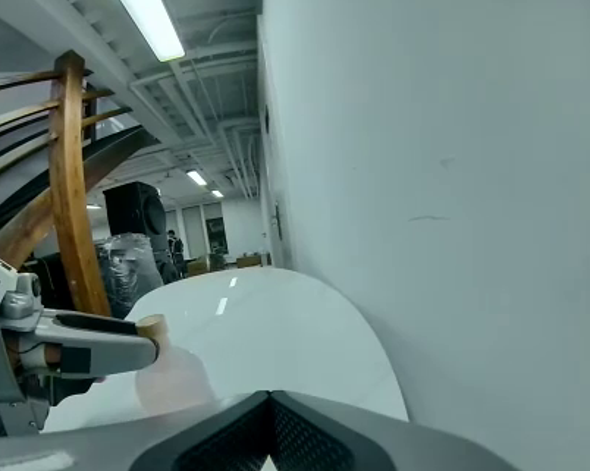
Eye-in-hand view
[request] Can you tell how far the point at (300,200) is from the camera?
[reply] approx. 2.8 ft
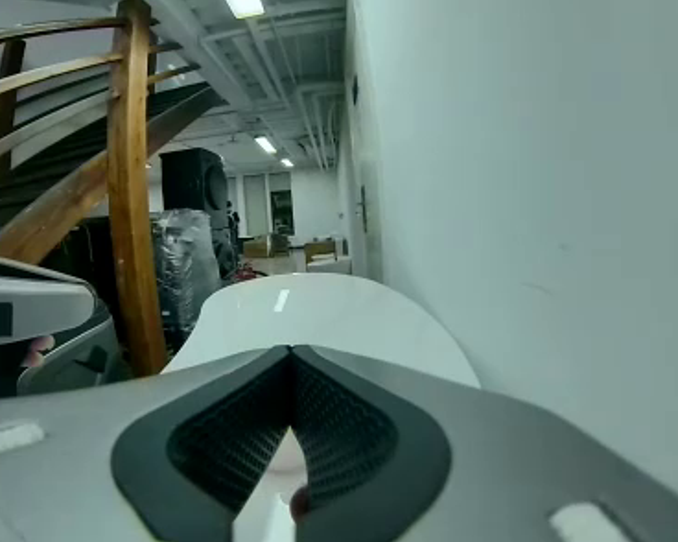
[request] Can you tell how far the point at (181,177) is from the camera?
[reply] approx. 7.1 ft
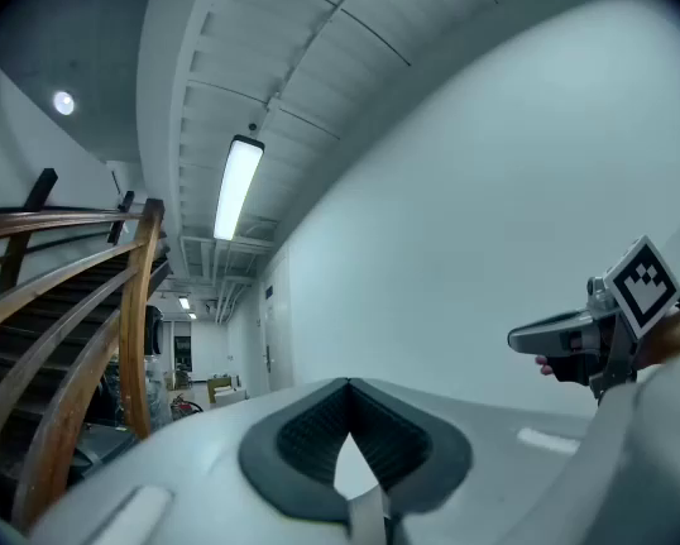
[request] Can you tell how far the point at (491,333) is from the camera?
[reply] approx. 1.5 ft
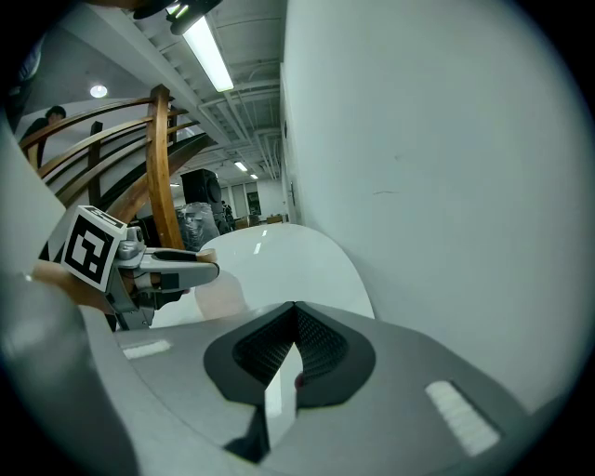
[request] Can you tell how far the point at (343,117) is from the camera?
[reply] approx. 0.9 ft
